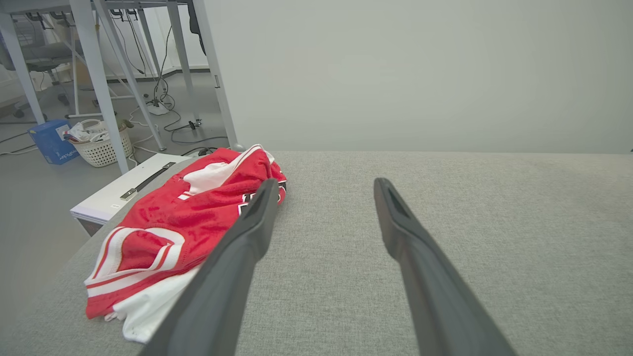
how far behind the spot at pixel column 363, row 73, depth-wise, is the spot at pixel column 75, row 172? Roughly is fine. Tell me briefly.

by 543 millimetres

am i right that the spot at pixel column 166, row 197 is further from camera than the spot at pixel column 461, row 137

no

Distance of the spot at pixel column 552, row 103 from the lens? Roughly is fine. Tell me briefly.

I'd say 569 millimetres.

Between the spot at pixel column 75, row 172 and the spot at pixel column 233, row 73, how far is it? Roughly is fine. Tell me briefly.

approx 1112 millimetres

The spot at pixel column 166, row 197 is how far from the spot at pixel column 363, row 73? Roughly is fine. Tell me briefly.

approx 498 millimetres

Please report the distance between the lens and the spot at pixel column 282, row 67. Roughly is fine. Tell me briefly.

It's about 610 millimetres away.

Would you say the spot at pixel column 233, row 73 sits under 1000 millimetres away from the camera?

yes

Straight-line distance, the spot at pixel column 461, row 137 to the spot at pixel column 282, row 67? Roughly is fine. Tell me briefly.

Approximately 511 millimetres.

